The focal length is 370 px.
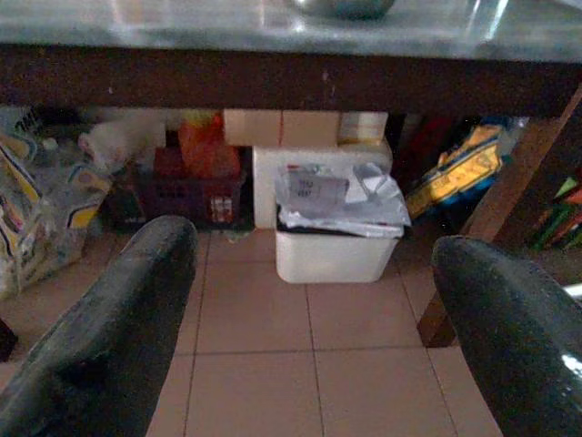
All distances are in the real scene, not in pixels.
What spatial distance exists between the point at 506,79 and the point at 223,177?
0.751m

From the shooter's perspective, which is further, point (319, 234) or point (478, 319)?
point (319, 234)

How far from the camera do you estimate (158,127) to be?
1.064 meters

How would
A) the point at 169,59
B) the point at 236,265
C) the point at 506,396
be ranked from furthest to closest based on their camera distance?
the point at 236,265 > the point at 169,59 > the point at 506,396

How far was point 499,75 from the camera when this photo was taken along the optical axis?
0.404 metres

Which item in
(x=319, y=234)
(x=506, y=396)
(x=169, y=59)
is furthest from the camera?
(x=319, y=234)

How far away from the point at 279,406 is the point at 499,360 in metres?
0.800

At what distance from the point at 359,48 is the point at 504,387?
351mm

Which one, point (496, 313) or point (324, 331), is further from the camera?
point (324, 331)

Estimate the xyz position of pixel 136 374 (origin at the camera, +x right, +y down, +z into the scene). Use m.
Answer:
(-0.028, 0.029, 0.066)

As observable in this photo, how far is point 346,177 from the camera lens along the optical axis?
3.008 feet

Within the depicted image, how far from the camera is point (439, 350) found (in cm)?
87.9

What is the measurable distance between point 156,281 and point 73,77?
0.379 metres

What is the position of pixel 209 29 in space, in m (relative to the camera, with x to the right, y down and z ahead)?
(-0.079, -0.175, 0.346)

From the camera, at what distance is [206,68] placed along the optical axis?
36.8 centimetres

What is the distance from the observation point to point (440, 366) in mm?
852

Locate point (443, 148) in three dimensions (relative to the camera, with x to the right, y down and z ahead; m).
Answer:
(0.460, -0.204, 1.126)

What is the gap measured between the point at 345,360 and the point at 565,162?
0.592 m

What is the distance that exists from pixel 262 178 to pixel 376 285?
42.4 centimetres

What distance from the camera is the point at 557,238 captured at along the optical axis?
3.450ft

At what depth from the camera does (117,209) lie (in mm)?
1052

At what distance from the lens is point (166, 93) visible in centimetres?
38.7

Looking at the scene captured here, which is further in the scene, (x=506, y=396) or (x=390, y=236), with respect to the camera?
(x=390, y=236)
